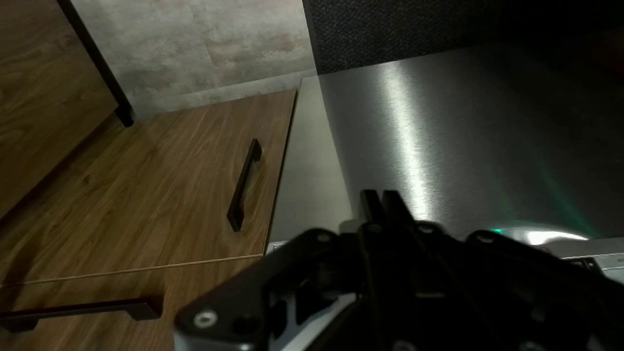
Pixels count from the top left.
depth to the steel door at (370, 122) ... 67 centimeters
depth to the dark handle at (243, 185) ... 57 centimeters
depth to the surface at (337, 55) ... 93 centimeters
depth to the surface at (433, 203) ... 47 centimeters
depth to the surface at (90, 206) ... 68 centimeters
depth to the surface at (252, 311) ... 9 centimeters
